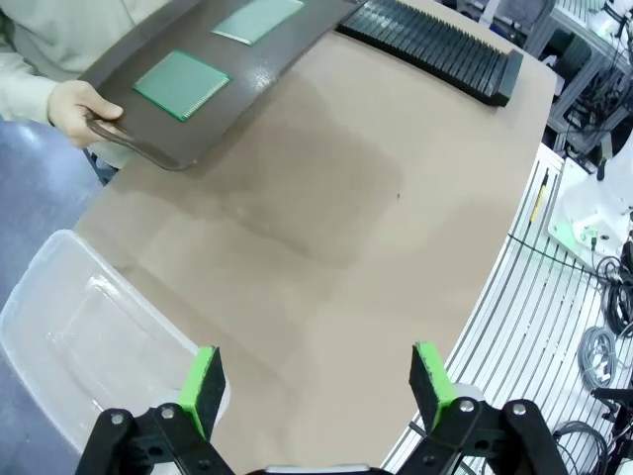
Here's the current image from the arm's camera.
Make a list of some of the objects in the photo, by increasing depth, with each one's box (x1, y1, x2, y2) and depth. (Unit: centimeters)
green circuit board: [134, 50, 230, 122]; 38.3 cm
clear plastic bin: [0, 231, 197, 452]; 44.4 cm
black slotted rack: [337, 0, 522, 107]; 63.6 cm

